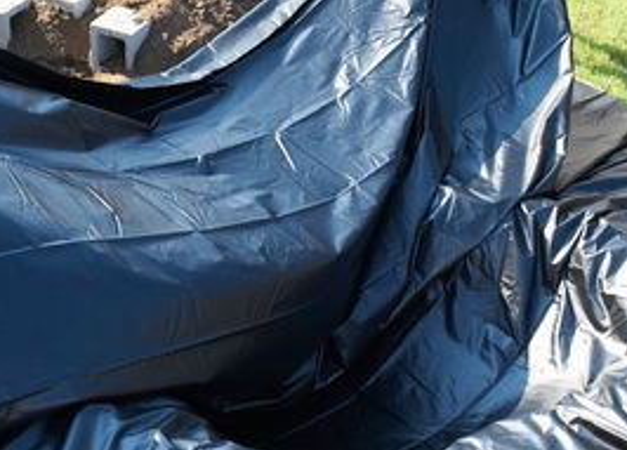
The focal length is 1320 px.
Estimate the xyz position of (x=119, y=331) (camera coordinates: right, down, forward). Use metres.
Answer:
(-0.56, 0.30, 3.80)

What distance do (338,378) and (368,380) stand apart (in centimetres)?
11

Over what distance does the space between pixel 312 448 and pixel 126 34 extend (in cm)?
283

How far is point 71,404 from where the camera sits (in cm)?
373

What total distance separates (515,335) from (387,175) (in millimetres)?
706

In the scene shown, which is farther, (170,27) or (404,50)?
(170,27)

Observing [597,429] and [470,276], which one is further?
[470,276]

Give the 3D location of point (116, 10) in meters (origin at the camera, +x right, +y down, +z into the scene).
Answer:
(-0.99, -1.08, 6.55)

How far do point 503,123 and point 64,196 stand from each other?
1.84 m

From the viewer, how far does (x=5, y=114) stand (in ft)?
14.3

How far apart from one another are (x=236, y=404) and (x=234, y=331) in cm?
29

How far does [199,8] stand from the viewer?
663cm

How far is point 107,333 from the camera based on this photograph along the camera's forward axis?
12.4 ft

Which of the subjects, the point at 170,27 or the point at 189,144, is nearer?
the point at 189,144

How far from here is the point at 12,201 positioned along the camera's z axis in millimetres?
3864

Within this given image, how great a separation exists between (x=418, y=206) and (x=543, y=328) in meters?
0.62

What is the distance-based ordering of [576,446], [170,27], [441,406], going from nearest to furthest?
[576,446] < [441,406] < [170,27]

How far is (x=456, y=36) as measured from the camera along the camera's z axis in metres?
5.18

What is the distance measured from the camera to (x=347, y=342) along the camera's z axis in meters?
4.47

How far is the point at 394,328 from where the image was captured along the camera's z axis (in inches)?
180

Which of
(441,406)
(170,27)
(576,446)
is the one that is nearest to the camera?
(576,446)

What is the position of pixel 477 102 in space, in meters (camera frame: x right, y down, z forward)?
(0.64, -0.48, 5.09)

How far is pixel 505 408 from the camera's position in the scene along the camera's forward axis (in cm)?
427
